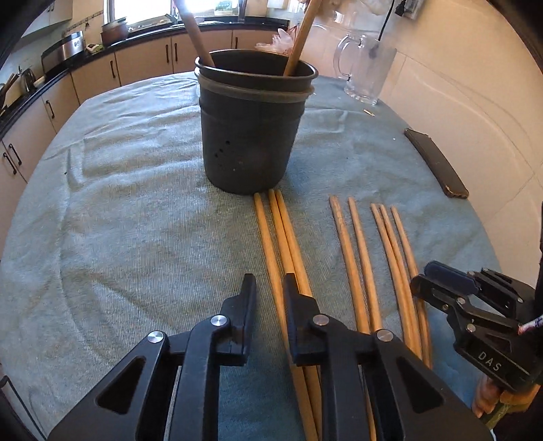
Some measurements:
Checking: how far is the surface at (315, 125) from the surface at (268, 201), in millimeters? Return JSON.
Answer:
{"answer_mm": 151}
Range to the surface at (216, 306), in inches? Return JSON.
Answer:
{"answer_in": 4.8}
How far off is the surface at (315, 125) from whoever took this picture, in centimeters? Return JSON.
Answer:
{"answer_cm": 25.0}
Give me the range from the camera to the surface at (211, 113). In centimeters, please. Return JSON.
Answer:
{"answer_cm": 11.2}
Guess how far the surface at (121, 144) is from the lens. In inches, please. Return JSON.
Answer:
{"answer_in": 7.4}
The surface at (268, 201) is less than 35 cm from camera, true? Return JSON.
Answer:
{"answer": true}
